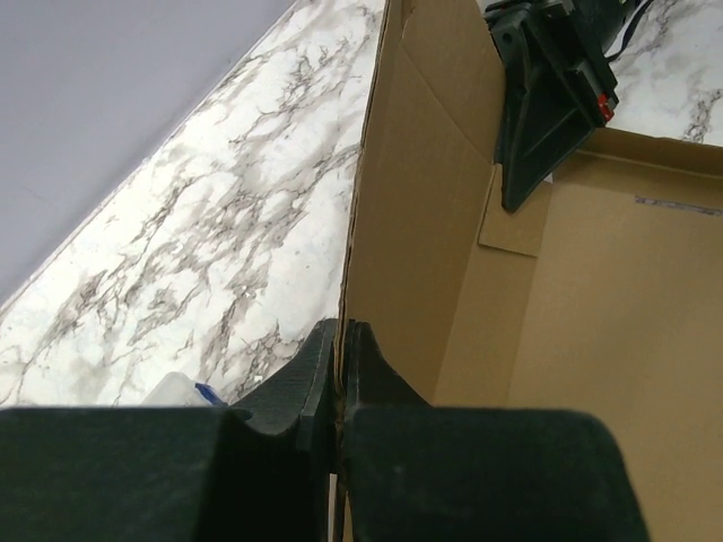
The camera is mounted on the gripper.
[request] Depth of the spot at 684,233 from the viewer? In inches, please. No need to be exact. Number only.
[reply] 13
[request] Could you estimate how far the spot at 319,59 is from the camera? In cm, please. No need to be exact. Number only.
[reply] 55
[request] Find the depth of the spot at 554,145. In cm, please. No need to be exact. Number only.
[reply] 31
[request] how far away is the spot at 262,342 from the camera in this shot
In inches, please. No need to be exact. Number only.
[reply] 17
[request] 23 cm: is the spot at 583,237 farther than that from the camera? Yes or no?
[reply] Yes.
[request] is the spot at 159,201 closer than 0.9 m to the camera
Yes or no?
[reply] Yes.
